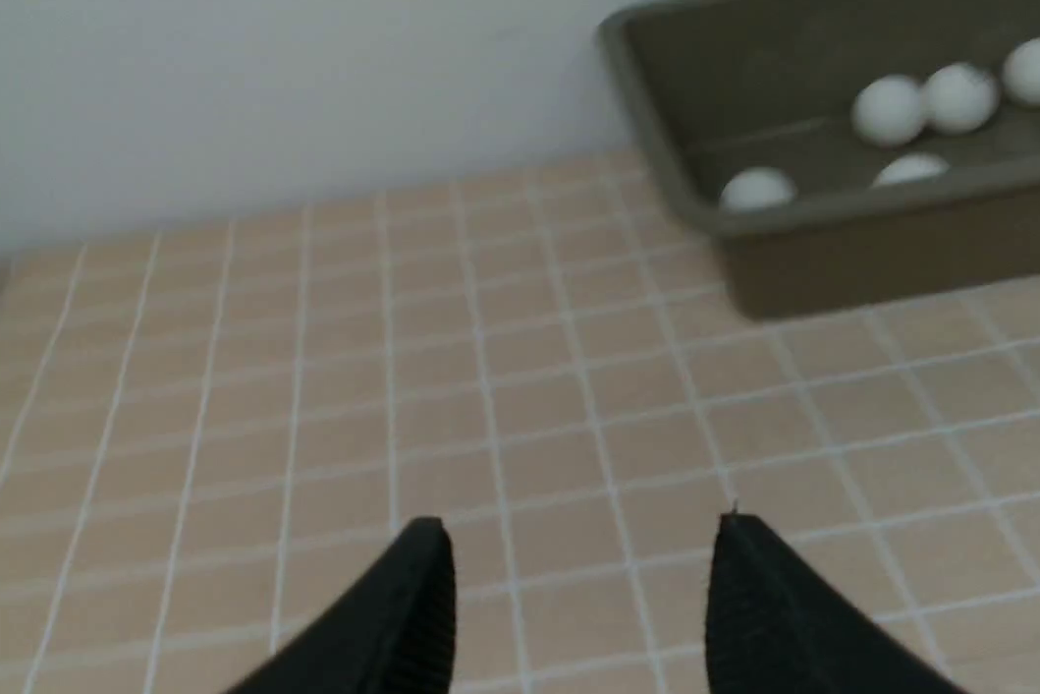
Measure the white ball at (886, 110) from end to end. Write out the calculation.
Actual span ≈ 3.9 cm
Edge pixels: (881, 79), (893, 145)
Span in the image = √((893 - 881)² + (145 - 79)²) = 67 px
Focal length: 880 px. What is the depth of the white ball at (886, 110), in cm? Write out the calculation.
Distance from the camera = focal length × actual span / span in the image = 880 × 3.9 / 67 = 51.2 cm
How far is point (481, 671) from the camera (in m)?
0.324
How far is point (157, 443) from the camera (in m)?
0.427
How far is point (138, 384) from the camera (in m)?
0.459
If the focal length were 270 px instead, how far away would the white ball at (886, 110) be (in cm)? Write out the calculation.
Distance from the camera = focal length × actual span / span in the image = 270 × 3.9 / 67 = 15.7 cm
